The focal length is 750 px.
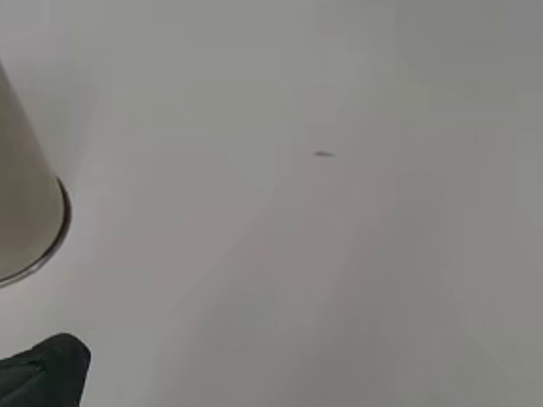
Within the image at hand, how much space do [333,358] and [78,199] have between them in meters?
0.107

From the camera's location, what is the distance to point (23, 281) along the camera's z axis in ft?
0.804

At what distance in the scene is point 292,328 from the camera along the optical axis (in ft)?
0.751

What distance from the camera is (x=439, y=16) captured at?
1.050ft

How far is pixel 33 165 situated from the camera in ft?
0.783

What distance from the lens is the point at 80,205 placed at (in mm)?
262

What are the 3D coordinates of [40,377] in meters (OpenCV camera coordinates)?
(-0.027, 0.020, 0.085)

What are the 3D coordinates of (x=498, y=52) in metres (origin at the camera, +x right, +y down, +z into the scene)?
(0.090, -0.060, 0.305)

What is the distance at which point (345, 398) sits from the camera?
0.213 m

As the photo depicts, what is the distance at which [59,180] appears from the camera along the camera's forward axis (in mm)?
269

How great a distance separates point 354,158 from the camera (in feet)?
0.891

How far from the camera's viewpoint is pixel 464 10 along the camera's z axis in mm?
322

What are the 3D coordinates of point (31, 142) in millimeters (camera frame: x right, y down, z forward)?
(-75, -19, 239)
